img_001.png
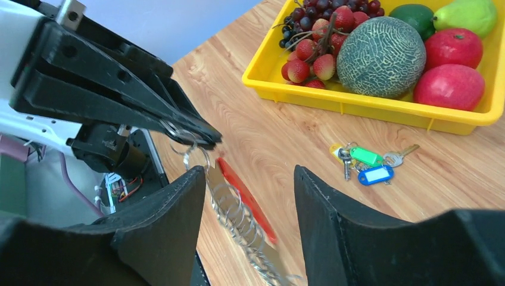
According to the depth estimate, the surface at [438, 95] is 0.327 metres from the camera.
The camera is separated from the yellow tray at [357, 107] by 0.397 metres.
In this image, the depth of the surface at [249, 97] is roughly 0.530 metres.
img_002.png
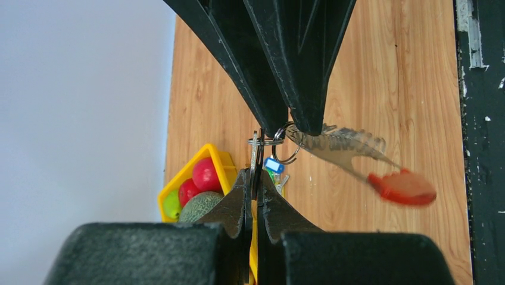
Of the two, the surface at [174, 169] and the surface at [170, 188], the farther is the surface at [174, 169].
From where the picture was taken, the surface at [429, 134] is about 0.334 metres away.
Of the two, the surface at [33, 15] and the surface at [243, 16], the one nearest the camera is the surface at [243, 16].
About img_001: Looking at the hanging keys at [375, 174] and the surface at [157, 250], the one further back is the hanging keys at [375, 174].
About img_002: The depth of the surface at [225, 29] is 0.114 metres.
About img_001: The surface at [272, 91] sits 0.446 metres from the camera.
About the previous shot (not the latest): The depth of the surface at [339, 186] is 0.380 metres.
